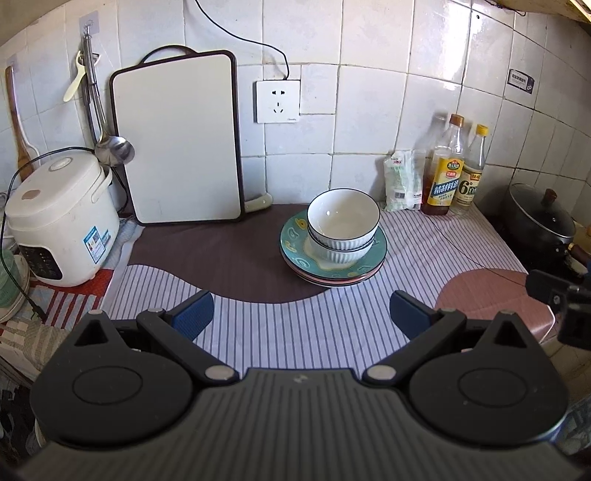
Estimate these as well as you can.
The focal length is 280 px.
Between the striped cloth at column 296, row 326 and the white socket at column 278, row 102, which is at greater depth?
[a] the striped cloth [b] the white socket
[b] the white socket
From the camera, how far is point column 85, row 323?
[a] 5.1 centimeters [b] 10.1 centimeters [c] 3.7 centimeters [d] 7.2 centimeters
[d] 7.2 centimeters
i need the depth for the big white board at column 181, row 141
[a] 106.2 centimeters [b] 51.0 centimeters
[b] 51.0 centimeters
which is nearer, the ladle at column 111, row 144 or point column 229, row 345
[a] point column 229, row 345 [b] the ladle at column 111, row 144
[a] point column 229, row 345
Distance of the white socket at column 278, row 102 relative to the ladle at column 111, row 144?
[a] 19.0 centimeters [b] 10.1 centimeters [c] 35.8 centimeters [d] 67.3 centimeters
[c] 35.8 centimeters
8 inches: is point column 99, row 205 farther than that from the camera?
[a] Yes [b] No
[a] Yes
